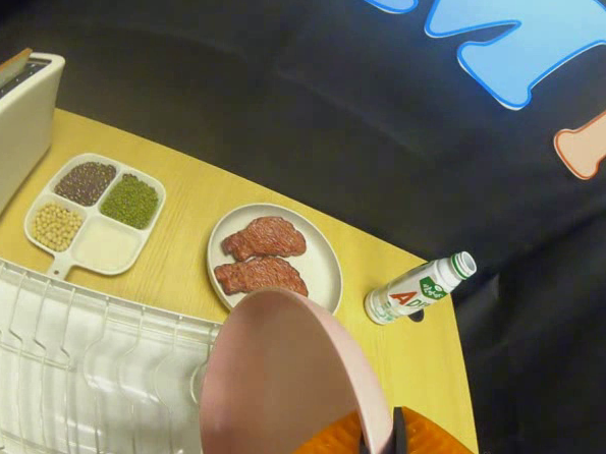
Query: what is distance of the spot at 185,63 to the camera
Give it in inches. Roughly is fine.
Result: Maybe 15 in.
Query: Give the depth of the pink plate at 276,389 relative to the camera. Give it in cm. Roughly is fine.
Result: That's 19 cm.
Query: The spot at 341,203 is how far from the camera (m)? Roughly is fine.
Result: The depth is 0.59 m.
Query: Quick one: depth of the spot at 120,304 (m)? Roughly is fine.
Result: Estimated at 0.30 m.
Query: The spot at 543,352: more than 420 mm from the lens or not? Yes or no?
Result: yes
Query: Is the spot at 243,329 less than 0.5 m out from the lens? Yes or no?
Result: yes
